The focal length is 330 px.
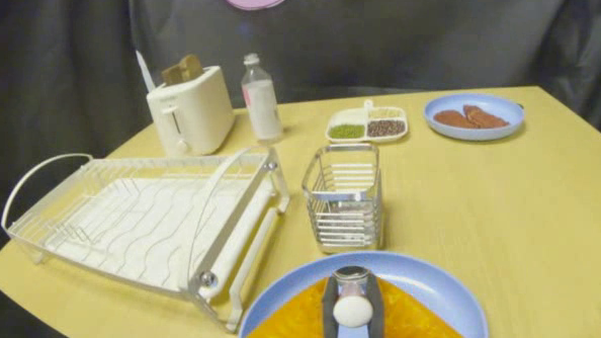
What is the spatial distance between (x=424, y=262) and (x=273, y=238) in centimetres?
19.6

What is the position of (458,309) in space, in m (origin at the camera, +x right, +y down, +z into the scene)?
(0.138, 0.150, 0.252)

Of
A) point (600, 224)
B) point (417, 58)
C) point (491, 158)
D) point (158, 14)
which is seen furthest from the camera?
point (158, 14)

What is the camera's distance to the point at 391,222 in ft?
1.287

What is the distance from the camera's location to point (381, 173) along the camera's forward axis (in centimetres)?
48.5

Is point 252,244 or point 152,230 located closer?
point 252,244

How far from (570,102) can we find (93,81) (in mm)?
1419

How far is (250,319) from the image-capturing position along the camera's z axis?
28.3 centimetres

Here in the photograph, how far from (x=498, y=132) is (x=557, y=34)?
1.622 feet

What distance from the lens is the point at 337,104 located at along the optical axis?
0.742m

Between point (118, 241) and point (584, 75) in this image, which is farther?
point (584, 75)

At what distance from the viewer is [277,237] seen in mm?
415

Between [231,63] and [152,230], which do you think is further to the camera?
[231,63]

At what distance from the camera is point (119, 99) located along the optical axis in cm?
96.1

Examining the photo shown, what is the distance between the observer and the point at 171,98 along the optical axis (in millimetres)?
574

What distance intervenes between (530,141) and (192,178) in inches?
23.22

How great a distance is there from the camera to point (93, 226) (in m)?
0.498

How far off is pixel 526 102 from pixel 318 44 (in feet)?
1.841

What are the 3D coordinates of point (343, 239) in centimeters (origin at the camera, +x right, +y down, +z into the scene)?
(4.5, 8.8, 35.0)

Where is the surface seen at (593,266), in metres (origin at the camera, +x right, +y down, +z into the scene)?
(0.307, 0.131, 0.237)

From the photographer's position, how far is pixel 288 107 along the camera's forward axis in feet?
2.578

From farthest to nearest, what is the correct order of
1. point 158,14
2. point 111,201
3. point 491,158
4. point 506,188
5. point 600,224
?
1. point 158,14
2. point 111,201
3. point 491,158
4. point 506,188
5. point 600,224

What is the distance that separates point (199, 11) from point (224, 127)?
501 mm
